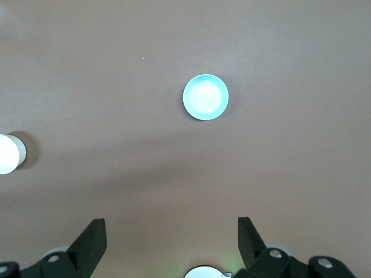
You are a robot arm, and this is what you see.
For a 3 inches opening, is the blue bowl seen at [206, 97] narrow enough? no
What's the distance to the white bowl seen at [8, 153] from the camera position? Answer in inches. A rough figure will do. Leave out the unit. 25
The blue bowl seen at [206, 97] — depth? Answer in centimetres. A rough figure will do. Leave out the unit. 62
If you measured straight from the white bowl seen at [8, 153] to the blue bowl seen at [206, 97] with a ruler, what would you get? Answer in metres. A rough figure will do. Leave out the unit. 0.58
